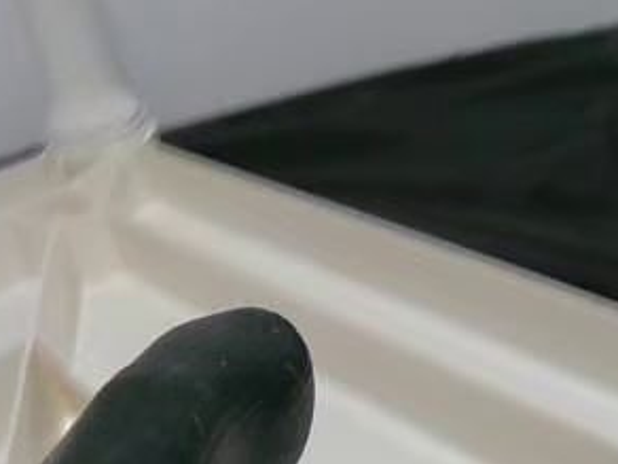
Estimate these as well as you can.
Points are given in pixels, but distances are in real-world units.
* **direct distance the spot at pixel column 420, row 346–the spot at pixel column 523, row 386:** 4.3 centimetres
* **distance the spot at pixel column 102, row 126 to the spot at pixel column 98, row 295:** 9.7 centimetres
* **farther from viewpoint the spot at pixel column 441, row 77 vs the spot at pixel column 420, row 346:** the spot at pixel column 441, row 77
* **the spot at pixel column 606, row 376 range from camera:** 24.6 centimetres
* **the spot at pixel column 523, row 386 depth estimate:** 25.9 centimetres
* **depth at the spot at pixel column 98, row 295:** 36.8 centimetres
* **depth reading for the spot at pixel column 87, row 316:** 35.5 centimetres
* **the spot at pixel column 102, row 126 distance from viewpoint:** 42.7 centimetres
